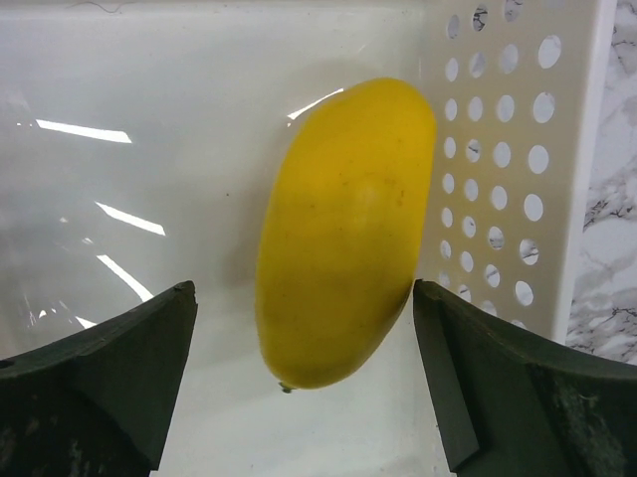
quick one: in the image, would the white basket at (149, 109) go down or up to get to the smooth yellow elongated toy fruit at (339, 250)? down
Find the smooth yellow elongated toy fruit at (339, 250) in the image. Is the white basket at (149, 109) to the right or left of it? left
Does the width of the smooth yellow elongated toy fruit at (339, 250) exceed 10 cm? no
